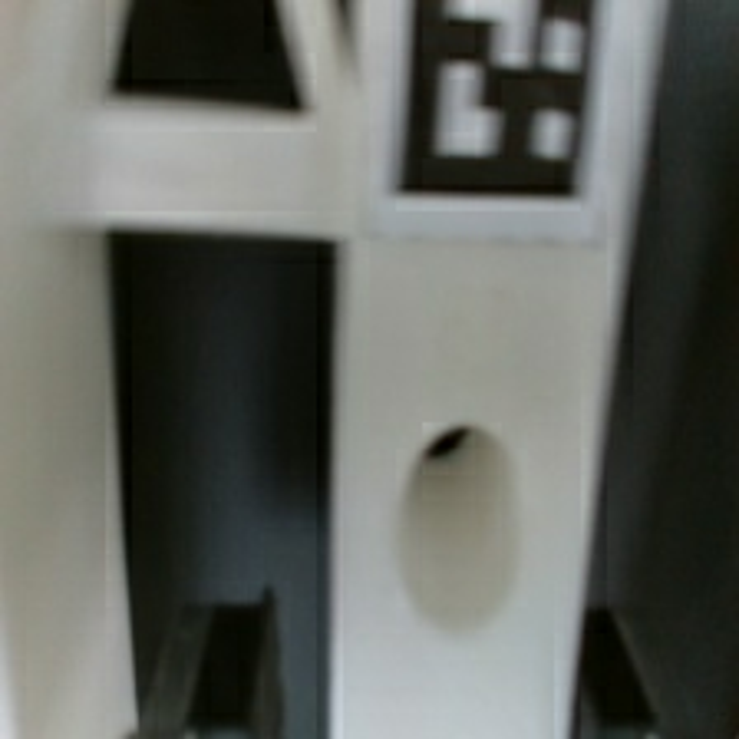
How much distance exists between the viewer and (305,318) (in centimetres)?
10.0

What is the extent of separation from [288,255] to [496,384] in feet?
0.13

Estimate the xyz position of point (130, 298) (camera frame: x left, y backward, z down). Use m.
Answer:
(0.046, -0.100, -0.007)

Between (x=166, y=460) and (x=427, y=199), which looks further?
(x=166, y=460)

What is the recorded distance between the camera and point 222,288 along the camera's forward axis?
9.9cm

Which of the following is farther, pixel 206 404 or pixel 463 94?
pixel 206 404

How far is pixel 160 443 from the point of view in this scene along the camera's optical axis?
4.11 inches

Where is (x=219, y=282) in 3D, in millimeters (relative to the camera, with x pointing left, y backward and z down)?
(29, -99, -9)

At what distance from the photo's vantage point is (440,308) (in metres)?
0.08

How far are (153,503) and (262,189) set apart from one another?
52mm

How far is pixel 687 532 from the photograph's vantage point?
110mm

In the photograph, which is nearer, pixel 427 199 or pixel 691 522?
pixel 427 199

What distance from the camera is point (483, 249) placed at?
80 mm

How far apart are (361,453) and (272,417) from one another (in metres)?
0.03

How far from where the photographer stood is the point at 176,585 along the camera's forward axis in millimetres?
110

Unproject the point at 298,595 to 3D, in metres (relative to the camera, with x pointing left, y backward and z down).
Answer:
(0.016, -0.110, 0.028)

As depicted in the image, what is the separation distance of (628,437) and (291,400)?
0.223 feet

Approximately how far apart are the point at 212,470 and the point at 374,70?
57 millimetres

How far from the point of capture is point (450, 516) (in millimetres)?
94

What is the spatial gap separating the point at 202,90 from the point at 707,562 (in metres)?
0.12

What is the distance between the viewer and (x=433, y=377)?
0.273 ft
